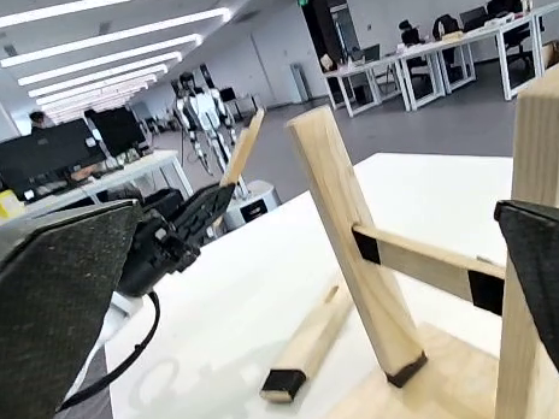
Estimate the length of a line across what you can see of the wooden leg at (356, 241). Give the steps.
Real size ≈ 22.4 cm
Endpoints: (306, 113), (409, 378)
Apparent size = √((409 - 306)² + (378 - 113)²) = 284 px
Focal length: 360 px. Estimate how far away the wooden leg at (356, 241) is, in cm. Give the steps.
Distance = focal length × real size / apparent size = 360 × 22.4 / 284 = 28.4 cm
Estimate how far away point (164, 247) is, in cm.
34.5
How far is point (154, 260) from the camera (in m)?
0.344
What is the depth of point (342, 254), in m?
0.267
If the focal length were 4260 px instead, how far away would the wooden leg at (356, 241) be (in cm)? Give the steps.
Distance = focal length × real size / apparent size = 4260 × 22.4 / 284 = 336.0 cm
